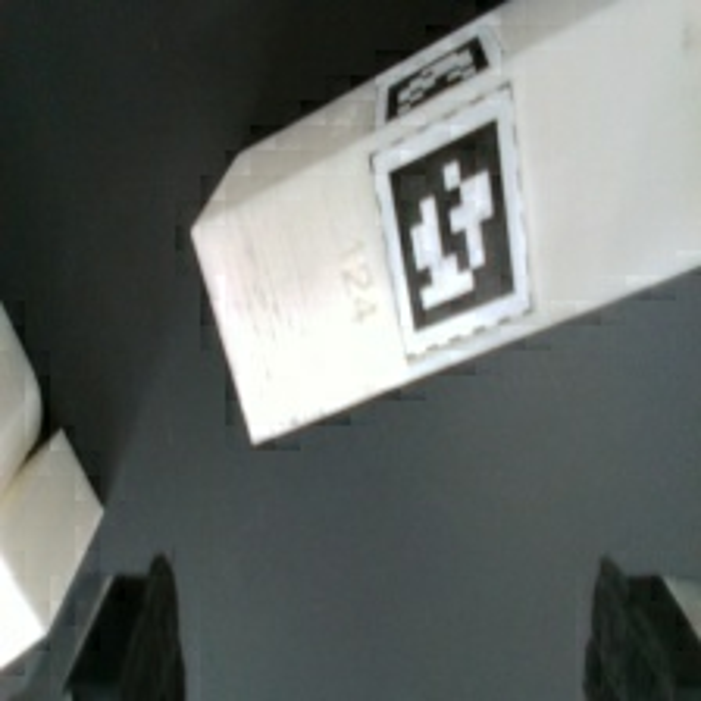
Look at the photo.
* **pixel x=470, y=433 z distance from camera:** 14.0cm
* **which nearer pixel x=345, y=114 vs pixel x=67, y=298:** Pixel x=345, y=114
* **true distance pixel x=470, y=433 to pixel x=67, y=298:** 11.7cm
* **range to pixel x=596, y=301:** 9.3cm
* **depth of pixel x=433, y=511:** 14.9cm
